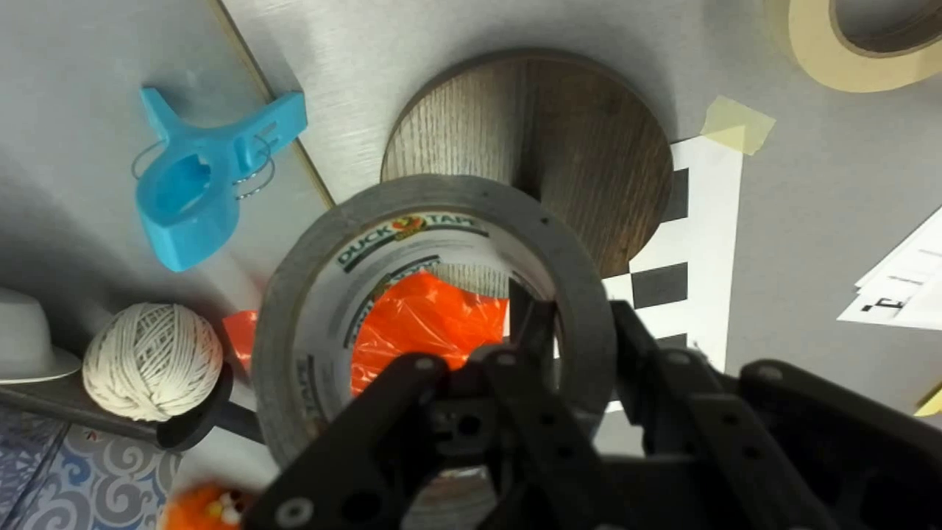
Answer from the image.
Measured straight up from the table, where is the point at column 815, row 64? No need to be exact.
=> 3 cm
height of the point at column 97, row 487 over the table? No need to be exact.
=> 6 cm
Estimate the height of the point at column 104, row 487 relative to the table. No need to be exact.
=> 5 cm
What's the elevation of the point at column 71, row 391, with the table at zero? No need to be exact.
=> 5 cm
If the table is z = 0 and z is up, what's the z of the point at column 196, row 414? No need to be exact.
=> 6 cm
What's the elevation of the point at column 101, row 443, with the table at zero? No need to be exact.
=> 2 cm
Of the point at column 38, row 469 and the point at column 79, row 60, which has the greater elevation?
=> the point at column 38, row 469
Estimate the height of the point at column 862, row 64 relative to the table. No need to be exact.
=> 3 cm
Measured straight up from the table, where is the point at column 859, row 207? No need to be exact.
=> 0 cm
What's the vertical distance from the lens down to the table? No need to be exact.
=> 28 cm
